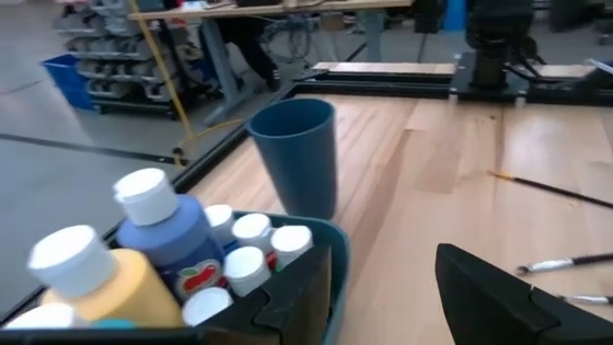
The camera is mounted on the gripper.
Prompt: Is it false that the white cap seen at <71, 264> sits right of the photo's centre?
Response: yes

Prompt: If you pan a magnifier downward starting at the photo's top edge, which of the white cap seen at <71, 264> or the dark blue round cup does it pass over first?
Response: the dark blue round cup

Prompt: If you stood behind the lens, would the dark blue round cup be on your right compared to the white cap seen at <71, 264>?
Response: yes

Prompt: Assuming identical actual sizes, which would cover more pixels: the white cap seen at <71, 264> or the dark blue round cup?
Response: the white cap

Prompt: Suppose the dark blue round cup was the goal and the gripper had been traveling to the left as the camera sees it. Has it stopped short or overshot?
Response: stopped short

